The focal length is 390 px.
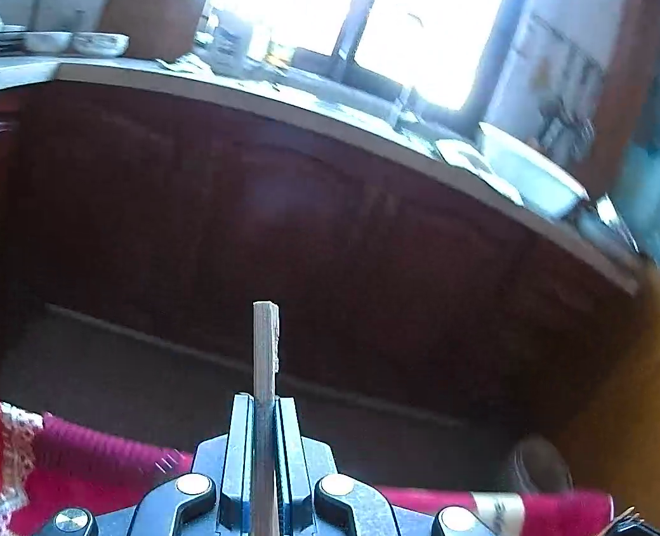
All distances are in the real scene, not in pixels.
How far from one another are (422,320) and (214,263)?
1.865ft

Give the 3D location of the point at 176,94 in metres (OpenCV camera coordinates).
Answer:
(-0.307, -0.380, 0.732)

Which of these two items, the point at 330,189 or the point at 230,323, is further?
the point at 230,323

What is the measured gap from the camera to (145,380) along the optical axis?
95.2cm

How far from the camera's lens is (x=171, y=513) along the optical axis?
59 mm

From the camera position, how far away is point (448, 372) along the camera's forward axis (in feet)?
3.734

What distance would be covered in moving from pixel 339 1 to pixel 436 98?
50.0 cm

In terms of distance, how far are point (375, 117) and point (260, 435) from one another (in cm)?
133.0

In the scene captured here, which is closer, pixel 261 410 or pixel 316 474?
pixel 316 474

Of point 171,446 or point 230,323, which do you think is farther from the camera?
point 230,323

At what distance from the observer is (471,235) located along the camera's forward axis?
3.035 ft

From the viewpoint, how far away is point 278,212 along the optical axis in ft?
2.910

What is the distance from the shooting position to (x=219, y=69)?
3.462 feet

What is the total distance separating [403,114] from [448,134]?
0.252 m

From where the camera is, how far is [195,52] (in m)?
1.088

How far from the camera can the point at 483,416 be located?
4.066 feet

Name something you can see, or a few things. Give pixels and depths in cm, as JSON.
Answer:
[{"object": "chopstick", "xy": [263, 474], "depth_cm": 9.8}, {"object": "red-clothed desk", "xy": [88, 462], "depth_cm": 25.3}]

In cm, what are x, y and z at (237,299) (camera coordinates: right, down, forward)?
(-24.1, 8.0, 99.7)
